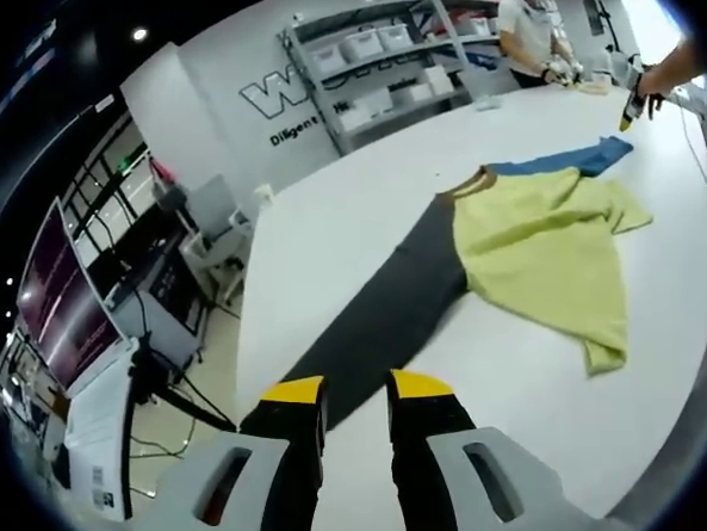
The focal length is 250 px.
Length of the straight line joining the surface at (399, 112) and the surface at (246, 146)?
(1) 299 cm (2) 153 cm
2
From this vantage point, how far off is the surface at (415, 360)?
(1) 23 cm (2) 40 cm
1
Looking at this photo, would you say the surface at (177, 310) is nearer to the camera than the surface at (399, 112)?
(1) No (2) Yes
2
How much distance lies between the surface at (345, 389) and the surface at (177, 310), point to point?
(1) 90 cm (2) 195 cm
2
